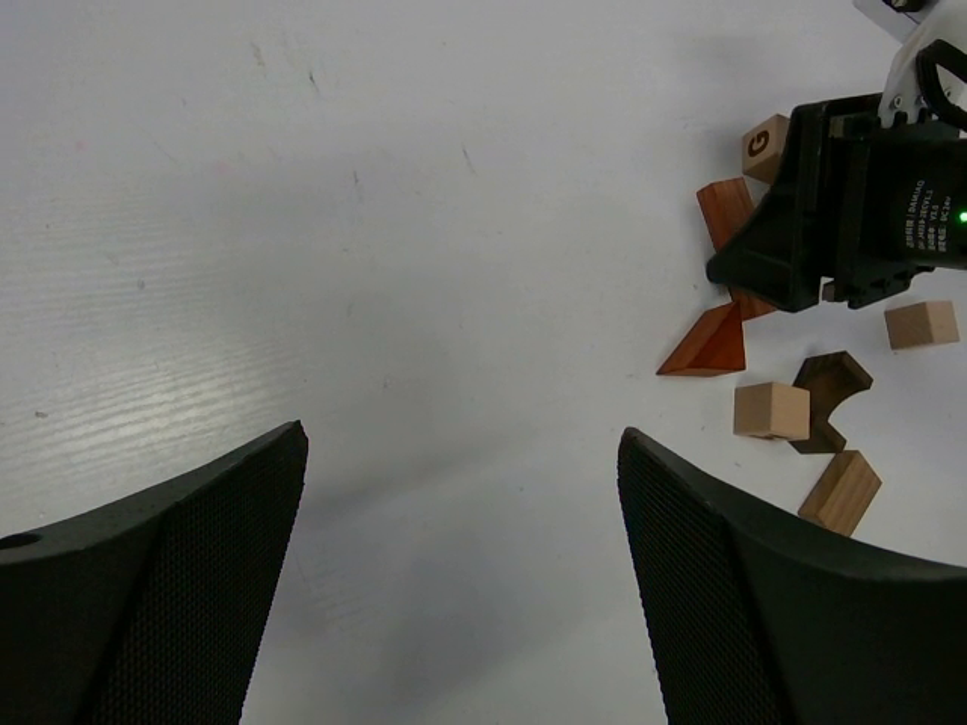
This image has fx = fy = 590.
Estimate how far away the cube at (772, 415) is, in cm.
33.7
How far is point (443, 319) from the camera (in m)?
0.303
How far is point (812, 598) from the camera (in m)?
0.061
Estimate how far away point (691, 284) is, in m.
0.368
